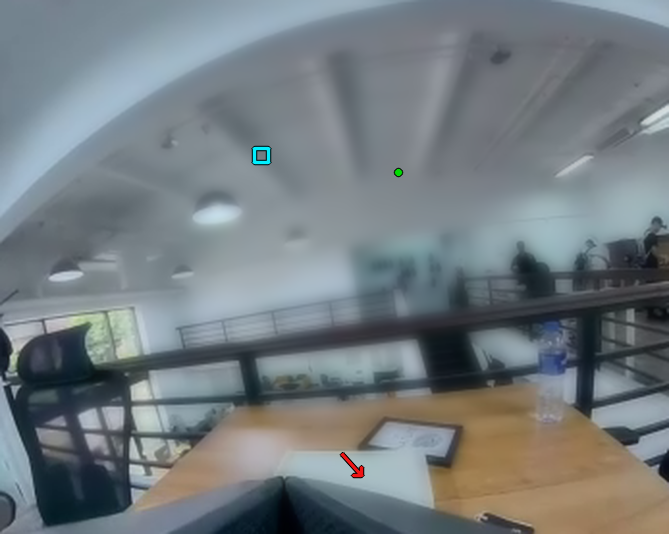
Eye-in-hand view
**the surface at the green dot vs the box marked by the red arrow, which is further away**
surface at the green dot

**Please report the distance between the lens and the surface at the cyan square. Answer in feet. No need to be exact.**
16

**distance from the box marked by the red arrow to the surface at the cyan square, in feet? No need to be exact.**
17

